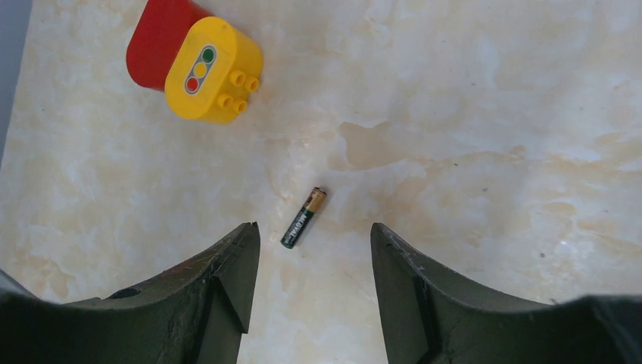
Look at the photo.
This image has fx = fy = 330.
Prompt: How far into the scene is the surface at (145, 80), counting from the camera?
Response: About 8.2 in.

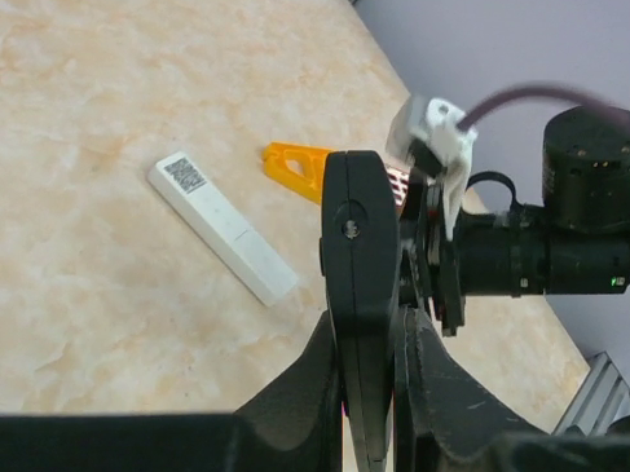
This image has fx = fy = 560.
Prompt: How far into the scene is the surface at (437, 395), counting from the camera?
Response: About 3.6 in.

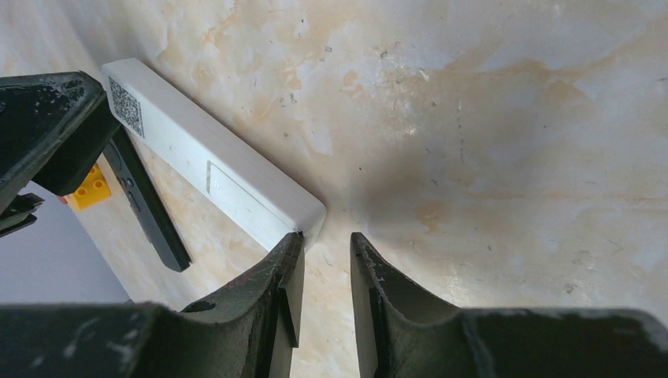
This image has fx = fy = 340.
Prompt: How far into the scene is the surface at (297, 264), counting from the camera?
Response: About 4.6 in.

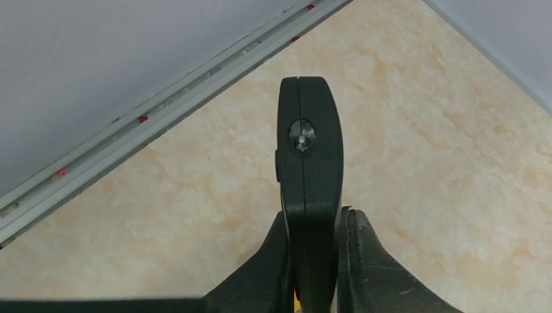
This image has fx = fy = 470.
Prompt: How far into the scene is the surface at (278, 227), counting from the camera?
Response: About 5.3 in.

